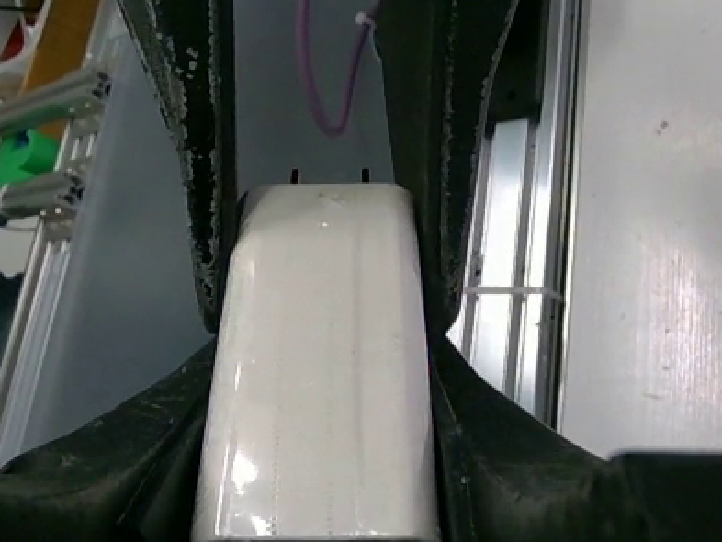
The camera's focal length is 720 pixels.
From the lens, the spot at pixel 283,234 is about 11.6 centimeters away.
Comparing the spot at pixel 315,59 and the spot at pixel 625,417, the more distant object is the spot at pixel 315,59.
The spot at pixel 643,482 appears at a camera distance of 3.4 centimeters.
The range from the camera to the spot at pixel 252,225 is 11.9 centimeters.
